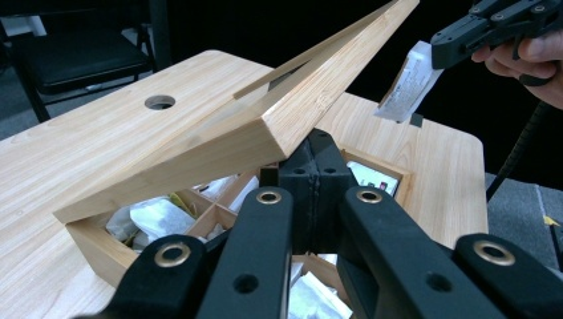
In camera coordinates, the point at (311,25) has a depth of 90.6 centimeters.
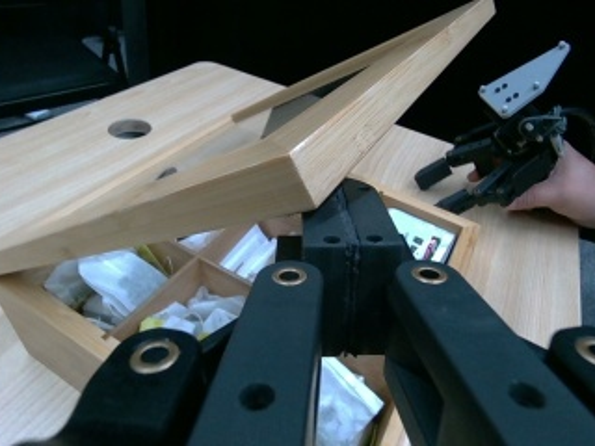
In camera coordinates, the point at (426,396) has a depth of 7.3 centimeters.
